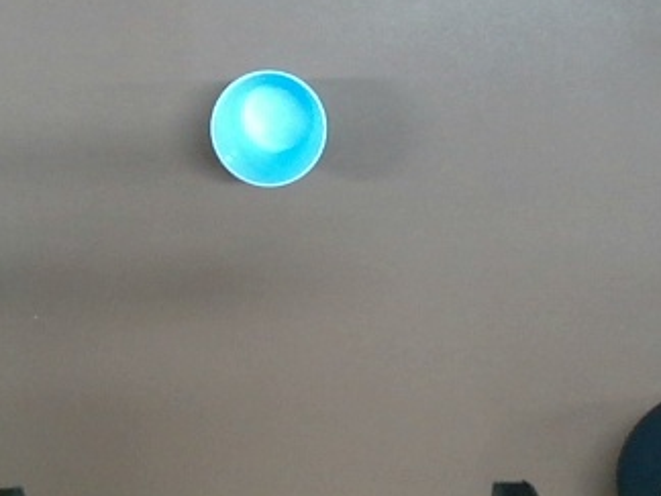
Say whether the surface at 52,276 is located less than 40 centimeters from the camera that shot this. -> no
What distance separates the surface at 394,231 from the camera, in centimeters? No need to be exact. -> about 62 centimeters
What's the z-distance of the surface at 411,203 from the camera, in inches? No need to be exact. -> about 24 inches
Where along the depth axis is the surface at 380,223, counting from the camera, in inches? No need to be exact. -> about 24 inches
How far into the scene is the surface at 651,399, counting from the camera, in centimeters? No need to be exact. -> about 66 centimeters
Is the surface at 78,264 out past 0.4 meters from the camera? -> yes
